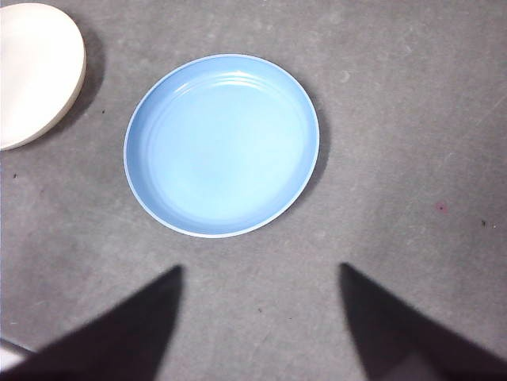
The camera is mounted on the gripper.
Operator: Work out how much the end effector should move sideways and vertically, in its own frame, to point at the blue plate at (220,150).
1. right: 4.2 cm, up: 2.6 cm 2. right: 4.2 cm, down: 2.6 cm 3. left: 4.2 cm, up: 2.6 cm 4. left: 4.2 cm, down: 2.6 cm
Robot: 4
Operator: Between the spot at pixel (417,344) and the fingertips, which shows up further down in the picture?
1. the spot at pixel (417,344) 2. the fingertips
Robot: 1
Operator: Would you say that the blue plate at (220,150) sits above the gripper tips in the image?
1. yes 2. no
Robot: 1
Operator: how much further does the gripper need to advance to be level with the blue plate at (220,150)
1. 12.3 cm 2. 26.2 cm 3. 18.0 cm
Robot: 2
